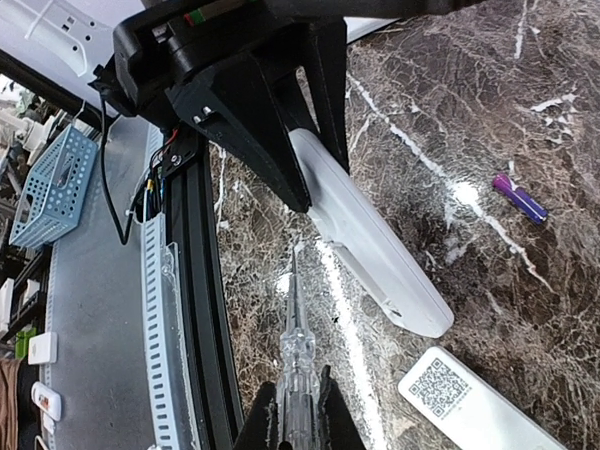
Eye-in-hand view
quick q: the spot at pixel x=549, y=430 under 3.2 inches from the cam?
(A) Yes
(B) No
B
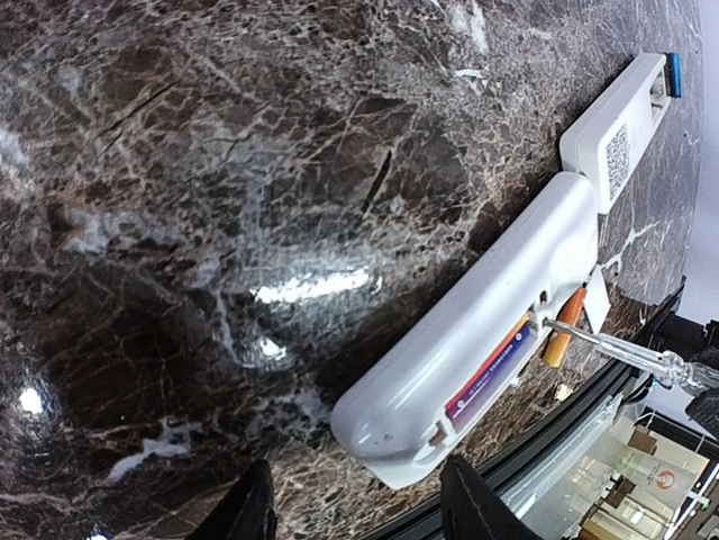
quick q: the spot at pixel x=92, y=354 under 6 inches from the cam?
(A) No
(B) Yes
B
